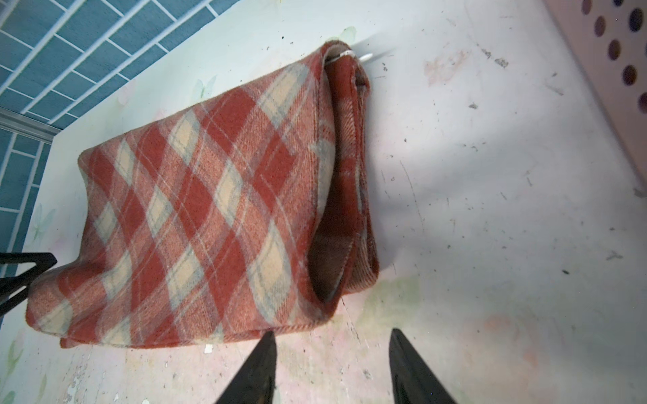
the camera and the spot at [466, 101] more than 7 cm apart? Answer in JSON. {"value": true}
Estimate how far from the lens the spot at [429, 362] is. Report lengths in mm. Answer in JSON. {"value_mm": 135}
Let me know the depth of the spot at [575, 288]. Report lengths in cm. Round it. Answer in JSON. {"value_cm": 12}
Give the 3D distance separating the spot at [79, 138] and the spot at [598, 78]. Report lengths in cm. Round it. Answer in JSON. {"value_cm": 74}
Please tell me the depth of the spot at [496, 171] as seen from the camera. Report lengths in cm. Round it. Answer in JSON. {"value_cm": 14}
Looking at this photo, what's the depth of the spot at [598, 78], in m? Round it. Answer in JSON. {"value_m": 0.12}
